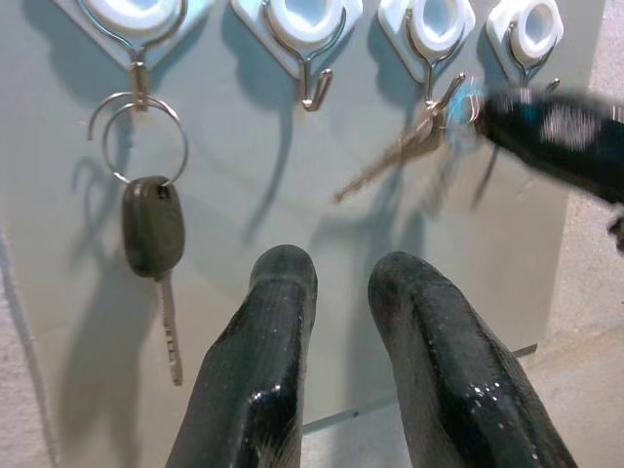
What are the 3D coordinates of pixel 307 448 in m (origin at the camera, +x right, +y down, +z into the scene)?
(-0.006, 0.120, 0.210)

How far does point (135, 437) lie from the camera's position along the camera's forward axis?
0.540 ft

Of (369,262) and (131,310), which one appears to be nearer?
(131,310)

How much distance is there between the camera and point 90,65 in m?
0.12

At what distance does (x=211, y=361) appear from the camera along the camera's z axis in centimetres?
6.4

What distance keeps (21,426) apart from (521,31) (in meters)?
0.28

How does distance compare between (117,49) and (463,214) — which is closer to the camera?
(117,49)

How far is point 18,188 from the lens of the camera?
0.13 metres

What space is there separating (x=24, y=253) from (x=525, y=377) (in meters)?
0.15

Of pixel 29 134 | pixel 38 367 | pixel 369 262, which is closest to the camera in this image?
pixel 29 134

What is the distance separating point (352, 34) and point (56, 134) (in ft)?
0.39

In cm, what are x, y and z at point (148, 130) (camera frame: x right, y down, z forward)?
(-6.1, -3.6, 13.6)

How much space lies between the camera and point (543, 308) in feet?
0.89

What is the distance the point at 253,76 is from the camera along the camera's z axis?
5.84 inches

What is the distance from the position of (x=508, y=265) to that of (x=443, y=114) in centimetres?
11.6

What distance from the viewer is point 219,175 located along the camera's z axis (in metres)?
0.15

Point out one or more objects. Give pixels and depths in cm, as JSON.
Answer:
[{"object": "car key", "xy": [152, 224], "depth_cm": 11.8}]

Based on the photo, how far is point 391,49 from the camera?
17.0cm
